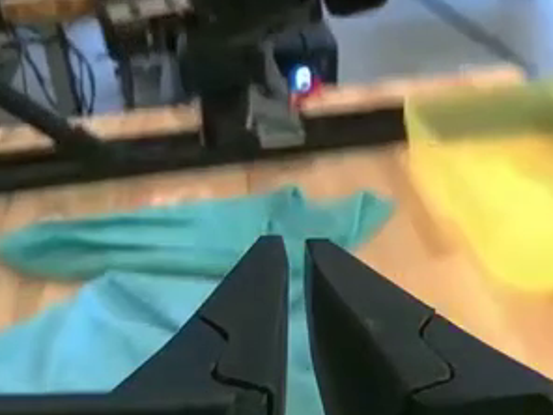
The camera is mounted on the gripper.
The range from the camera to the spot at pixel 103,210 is 61.3 cm.
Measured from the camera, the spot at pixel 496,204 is 46.6 cm away.
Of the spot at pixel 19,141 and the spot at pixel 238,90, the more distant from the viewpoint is the spot at pixel 19,141.
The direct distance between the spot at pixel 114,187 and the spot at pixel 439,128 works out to 35.8 cm.
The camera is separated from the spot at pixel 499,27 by 353.4 cm.
